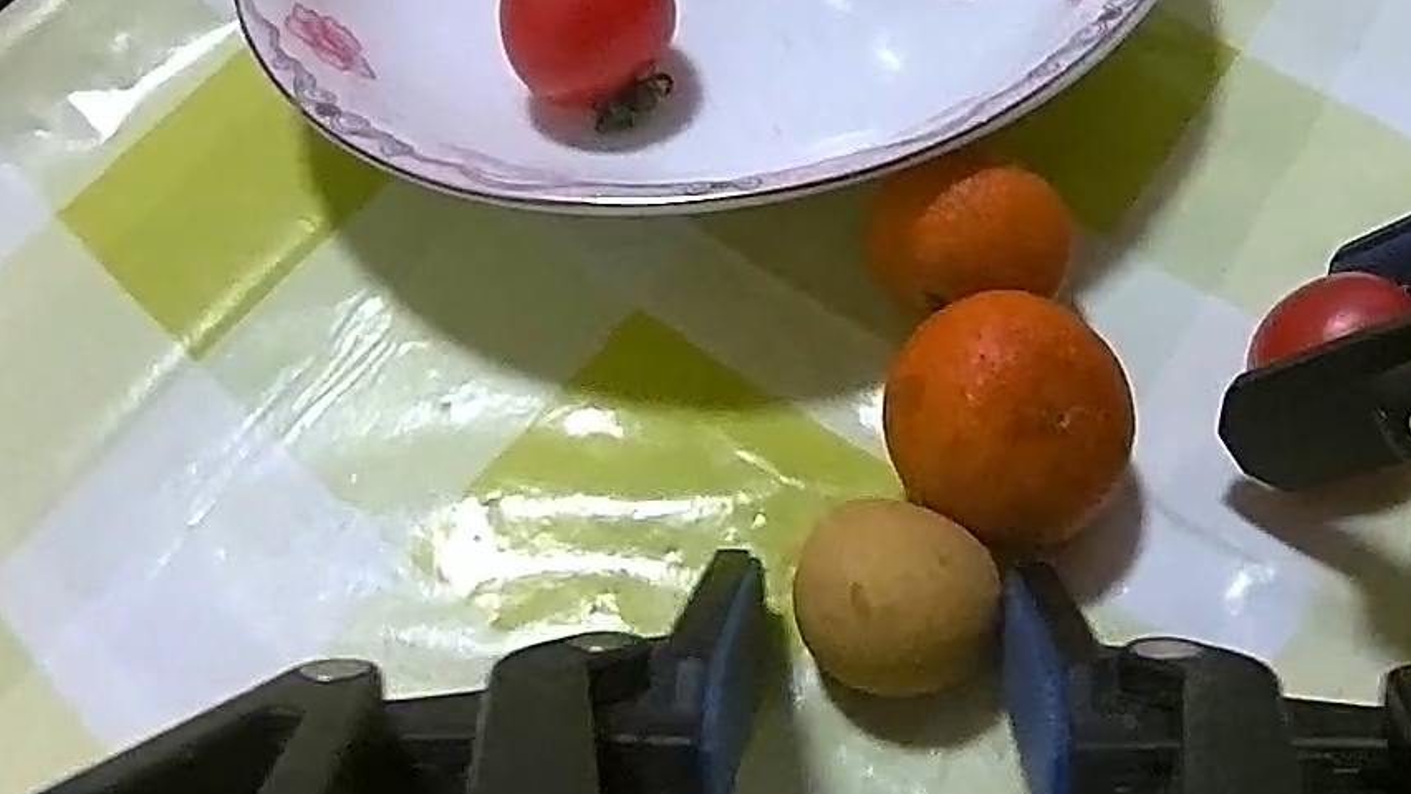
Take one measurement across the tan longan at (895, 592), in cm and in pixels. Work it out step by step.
Physical size ≈ 2.5 cm
Edges: (895, 501), (895, 700)
Size in the image = 700 − 501 = 199 px
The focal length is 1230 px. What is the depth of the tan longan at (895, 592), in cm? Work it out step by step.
Distance = focal length × physical size ÷ size in the image = 1230 × 2.5 ÷ 199 = 15.5 cm
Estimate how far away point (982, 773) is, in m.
0.154
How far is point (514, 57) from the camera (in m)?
0.194
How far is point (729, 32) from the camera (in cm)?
22.0
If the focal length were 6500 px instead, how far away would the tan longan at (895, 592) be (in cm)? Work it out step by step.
Distance = focal length × physical size ÷ size in the image = 6500 × 2.5 ÷ 199 = 81.7 cm
